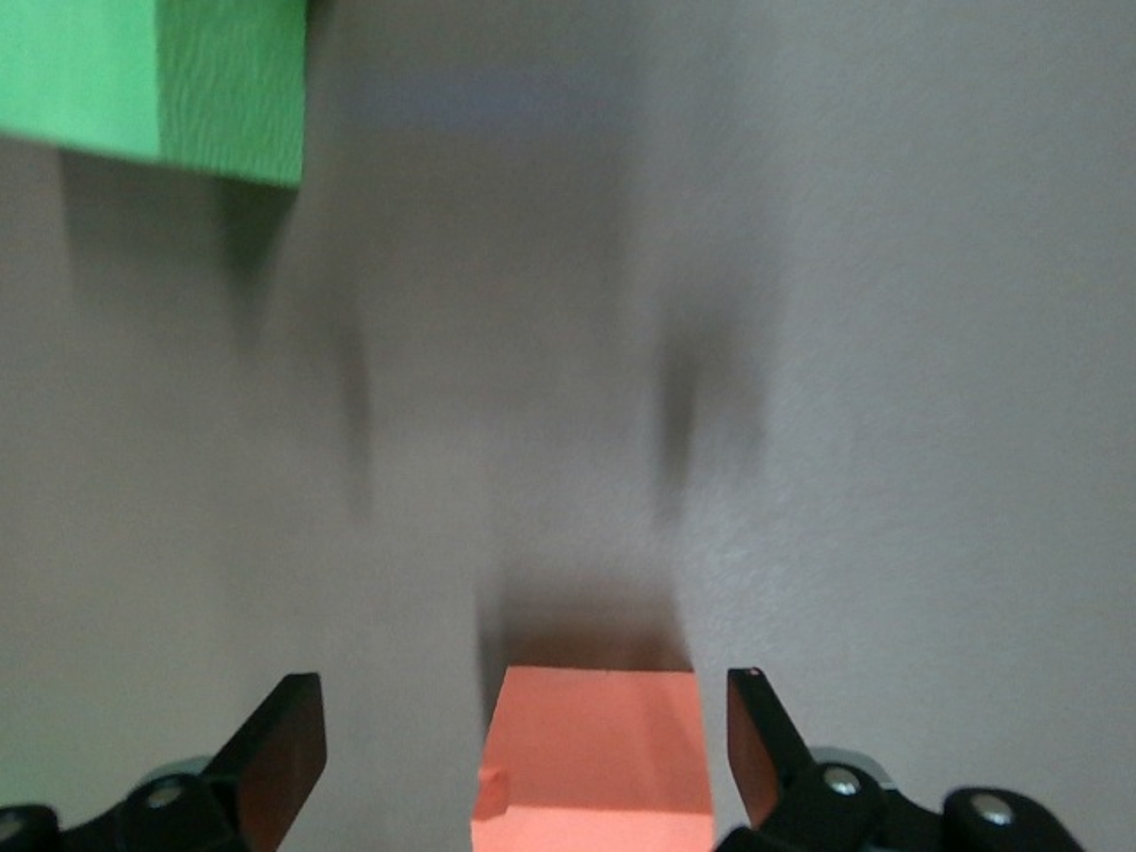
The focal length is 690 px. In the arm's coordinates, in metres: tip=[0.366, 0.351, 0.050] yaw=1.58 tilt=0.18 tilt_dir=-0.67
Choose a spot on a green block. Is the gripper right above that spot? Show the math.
Green block: at (190, 84)
Where the gripper would land: (555, 573)
Offset right in the image: about -0.070 m
Offset up in the image: about 0.136 m
Image right, in the arm's axes = (cos(yaw), sin(yaw)) = (cos(1.58), sin(1.58)) = (-0.009, 1.000)
Image up, in the arm's axes = (-sin(yaw), cos(yaw)) = (-1.000, -0.009)
Move = offset right * image right + offset up * image up = -0.070 * (-0.009, 1.000) + 0.136 * (-1.000, -0.009) = (-0.135, -0.071) m
Target = tip + move = (0.366, 0.351) + (-0.135, -0.071) = (0.231, 0.280) m
Distance to move = sqrt((-0.135)^2 + (-0.071)^2) = 0.153 m
Lined up (within 0.02 m)? 0.153 >= 0.02, so no
